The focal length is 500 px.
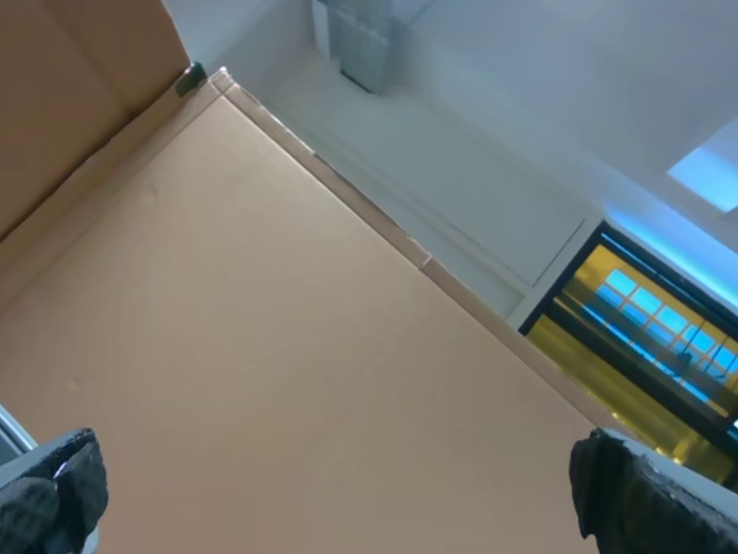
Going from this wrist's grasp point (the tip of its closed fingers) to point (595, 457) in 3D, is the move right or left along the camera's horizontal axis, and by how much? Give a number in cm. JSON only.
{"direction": "right", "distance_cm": 4.7}

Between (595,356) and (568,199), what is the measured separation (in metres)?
0.773

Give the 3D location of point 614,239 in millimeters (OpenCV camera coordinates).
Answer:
(1189, -183, 2471)

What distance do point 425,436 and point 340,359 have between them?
7.12 inches

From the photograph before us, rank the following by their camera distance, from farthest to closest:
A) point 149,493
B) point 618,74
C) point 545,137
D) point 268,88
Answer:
point 268,88, point 545,137, point 618,74, point 149,493

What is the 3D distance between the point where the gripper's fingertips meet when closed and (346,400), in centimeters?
72.3

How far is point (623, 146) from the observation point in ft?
6.857

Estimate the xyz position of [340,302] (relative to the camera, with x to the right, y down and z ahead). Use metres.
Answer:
(-0.048, 0.042, 0.828)

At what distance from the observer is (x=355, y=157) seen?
8.333 feet

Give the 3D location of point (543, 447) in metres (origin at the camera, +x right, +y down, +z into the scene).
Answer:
(0.278, 0.272, 0.807)

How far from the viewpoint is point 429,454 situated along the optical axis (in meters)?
0.791

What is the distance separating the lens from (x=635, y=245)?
2449mm

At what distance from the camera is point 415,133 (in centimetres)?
257.5

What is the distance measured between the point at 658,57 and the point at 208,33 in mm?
1732

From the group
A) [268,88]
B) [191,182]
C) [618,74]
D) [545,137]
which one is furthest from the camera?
[268,88]

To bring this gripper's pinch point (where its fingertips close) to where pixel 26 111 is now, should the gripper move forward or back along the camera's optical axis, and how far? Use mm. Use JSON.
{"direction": "forward", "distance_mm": 525}

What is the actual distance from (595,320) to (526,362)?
180.5 centimetres

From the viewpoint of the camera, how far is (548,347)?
2414mm

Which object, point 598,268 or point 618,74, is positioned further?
point 598,268

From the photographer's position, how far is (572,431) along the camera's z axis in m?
0.816

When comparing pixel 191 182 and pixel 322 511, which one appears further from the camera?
pixel 191 182

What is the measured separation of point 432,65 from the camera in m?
2.420

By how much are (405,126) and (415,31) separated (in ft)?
1.466

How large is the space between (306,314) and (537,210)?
77.17 inches

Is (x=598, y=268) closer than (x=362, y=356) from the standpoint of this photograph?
No

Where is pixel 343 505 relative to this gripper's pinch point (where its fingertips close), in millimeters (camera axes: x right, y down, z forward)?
(-34, 318, 670)

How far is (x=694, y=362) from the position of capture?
7.764 feet
